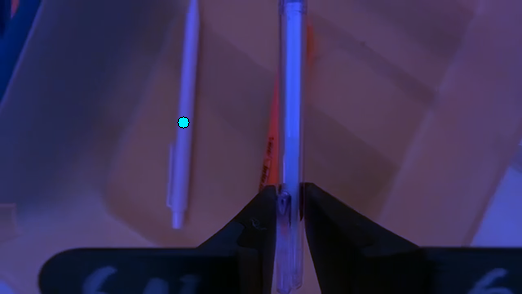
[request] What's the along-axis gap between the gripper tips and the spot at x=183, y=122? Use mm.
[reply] 62 millimeters
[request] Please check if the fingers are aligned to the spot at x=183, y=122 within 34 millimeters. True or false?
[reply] false
